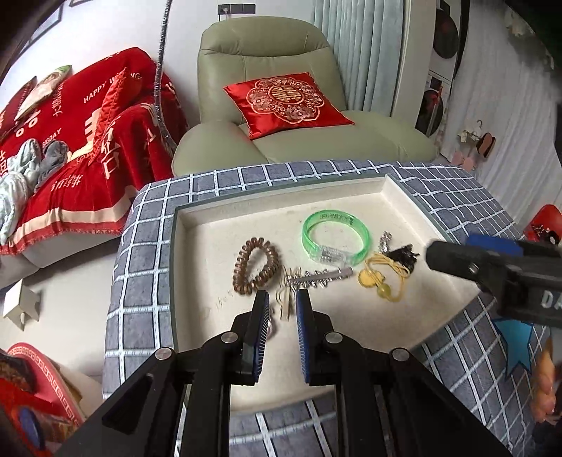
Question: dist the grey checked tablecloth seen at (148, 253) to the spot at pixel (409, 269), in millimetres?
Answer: About 289 millimetres.

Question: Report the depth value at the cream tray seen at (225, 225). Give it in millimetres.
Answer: About 245 millimetres.

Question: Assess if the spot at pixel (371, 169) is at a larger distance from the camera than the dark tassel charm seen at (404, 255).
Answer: Yes.

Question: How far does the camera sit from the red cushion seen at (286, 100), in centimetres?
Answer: About 69.7 centimetres.

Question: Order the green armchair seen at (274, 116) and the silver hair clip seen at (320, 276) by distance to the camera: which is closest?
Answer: The silver hair clip.

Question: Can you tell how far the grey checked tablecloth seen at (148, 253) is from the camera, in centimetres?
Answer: About 21.2 centimetres.

